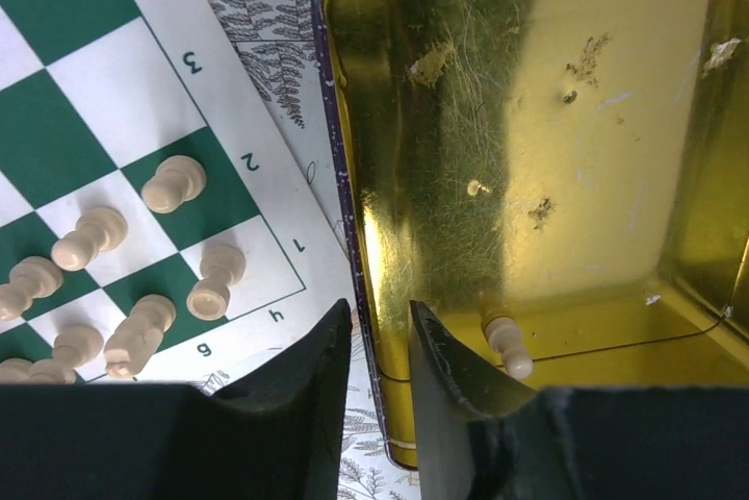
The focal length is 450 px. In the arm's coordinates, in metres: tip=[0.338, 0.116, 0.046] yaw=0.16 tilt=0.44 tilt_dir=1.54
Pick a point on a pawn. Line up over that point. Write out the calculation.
Pawn: at (178, 182)
Where the gripper would land: (373, 259)
Error right in the image ≈ -0.065 m
Error up in the image ≈ 0.039 m
Image right, in the arm's axes = (cos(yaw), sin(yaw)) = (cos(0.16), sin(0.16)) = (0.987, 0.159)
Image up, in the arm's axes = (-sin(yaw), cos(yaw)) = (-0.159, 0.987)
Move = error right × image right + error up × image up = -0.065 × (0.987, 0.159) + 0.039 × (-0.159, 0.987) = (-0.070, 0.028) m
New position = tip + move = (0.338, 0.116) + (-0.070, 0.028) = (0.268, 0.144) m
Distance to move = √((-0.070)² + 0.028²) = 0.075 m
Lined up before the move (within 0.02 m)? 0.075 ≥ 0.02, so no
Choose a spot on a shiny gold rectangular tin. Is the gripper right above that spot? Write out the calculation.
Shiny gold rectangular tin: at (582, 143)
Where the gripper would land: (373, 259)
Error right in the image ≈ 0.080 m
Error up in the image ≈ 0.046 m
Image right, in the arm's axes = (cos(yaw), sin(yaw)) = (cos(0.16), sin(0.16)) = (0.987, 0.159)
Image up, in the arm's axes = (-sin(yaw), cos(yaw)) = (-0.159, 0.987)
Move = error right × image right + error up × image up = 0.080 × (0.987, 0.159) + 0.046 × (-0.159, 0.987) = (0.072, 0.058) m
New position = tip + move = (0.338, 0.116) + (0.072, 0.058) = (0.410, 0.174) m
Distance to move = √(0.072² + 0.058²) = 0.092 m
Lined up (within 0.02 m)? 0.092 ≥ 0.02, so no
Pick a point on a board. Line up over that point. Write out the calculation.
Board: at (92, 88)
Where the gripper would land: (373, 259)
Error right in the image ≈ -0.092 m
Error up in the image ≈ 0.069 m
Image right, in the arm's axes = (cos(yaw), sin(yaw)) = (cos(0.16), sin(0.16)) = (0.987, 0.159)
Image up, in the arm's axes = (-sin(yaw), cos(yaw)) = (-0.159, 0.987)
Move = error right × image right + error up × image up = -0.092 × (0.987, 0.159) + 0.069 × (-0.159, 0.987) = (-0.102, 0.053) m
New position = tip + move = (0.338, 0.116) + (-0.102, 0.053) = (0.236, 0.169) m
Distance to move = √((-0.102)² + 0.053²) = 0.115 m
Lined up before the move (within 0.02 m)? 0.115 ≥ 0.02, so no
